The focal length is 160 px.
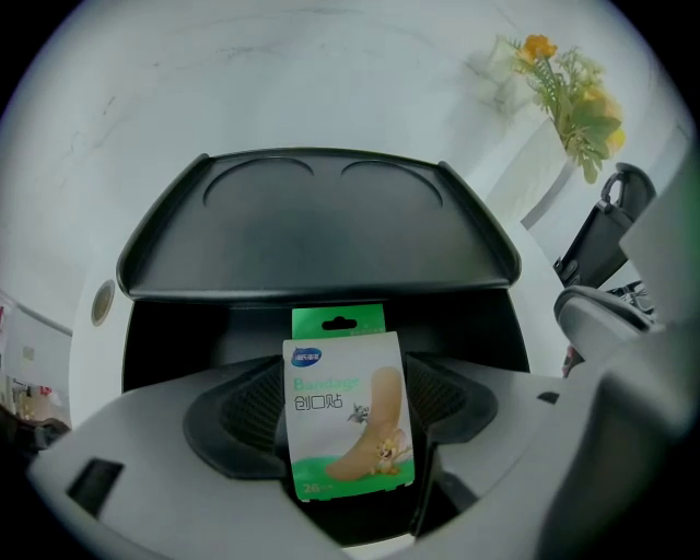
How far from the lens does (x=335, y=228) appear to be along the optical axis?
0.284 feet

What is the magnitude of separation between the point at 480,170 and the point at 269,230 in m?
0.40

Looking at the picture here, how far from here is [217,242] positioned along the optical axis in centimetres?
7.3

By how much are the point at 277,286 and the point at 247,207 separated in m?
0.06

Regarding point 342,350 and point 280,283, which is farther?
point 342,350

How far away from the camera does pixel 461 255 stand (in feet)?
0.29

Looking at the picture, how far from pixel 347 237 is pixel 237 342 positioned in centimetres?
10.7

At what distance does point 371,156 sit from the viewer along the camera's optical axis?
5.13 inches

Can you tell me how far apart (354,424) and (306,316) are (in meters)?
0.07

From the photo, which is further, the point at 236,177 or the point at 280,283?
the point at 236,177

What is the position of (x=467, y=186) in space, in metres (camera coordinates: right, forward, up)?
(0.102, 0.114, 0.079)

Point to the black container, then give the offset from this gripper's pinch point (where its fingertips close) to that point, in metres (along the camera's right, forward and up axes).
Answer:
(318, 236), offset (-0.024, -0.028, 0.074)

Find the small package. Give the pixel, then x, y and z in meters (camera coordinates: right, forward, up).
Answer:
[348, 413], at (-0.001, 0.077, -0.077)

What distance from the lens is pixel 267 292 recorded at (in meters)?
0.07

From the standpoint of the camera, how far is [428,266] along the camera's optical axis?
0.268 ft

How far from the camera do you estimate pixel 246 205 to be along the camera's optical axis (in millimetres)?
88

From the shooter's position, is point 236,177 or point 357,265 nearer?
point 357,265

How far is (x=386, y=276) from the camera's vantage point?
76 millimetres

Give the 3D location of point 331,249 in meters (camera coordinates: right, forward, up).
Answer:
(-0.009, 0.079, 0.013)
